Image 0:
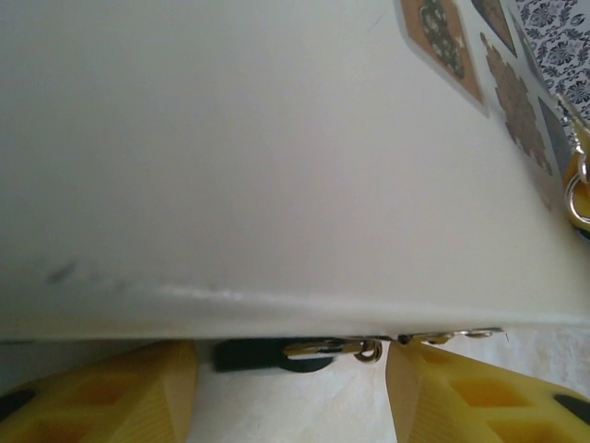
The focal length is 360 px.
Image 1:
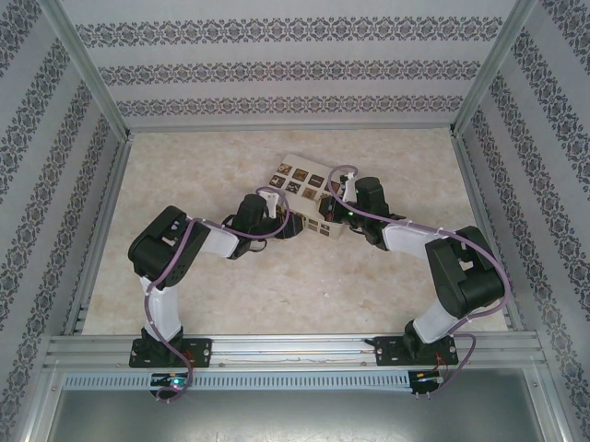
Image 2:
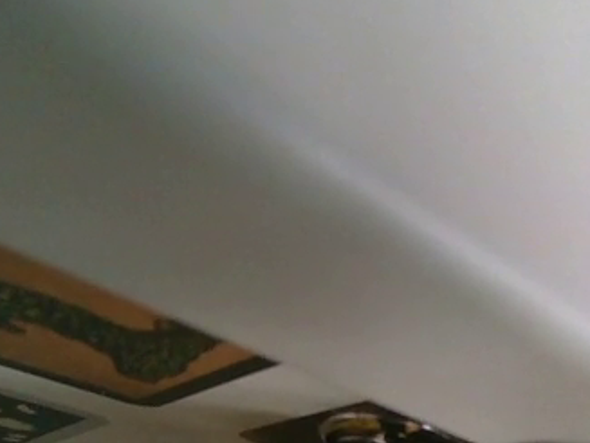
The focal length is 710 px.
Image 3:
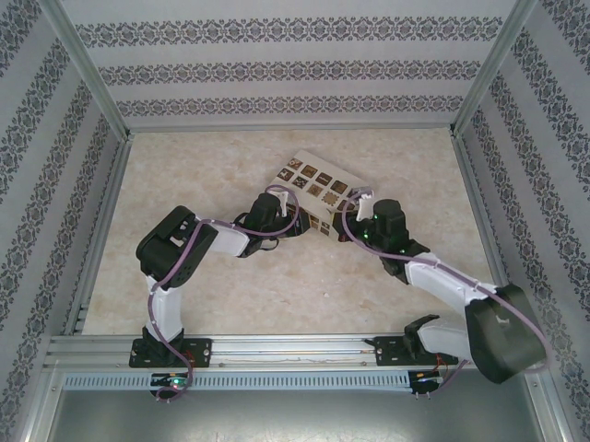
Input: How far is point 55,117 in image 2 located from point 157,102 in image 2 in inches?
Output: 0.2 inches
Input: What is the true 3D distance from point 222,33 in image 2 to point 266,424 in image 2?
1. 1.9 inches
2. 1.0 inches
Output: 1.
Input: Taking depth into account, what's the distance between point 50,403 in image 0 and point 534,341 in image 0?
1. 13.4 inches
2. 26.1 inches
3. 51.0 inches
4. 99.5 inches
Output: 1.
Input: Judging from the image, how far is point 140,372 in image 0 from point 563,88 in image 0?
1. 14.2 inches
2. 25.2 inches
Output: 2.
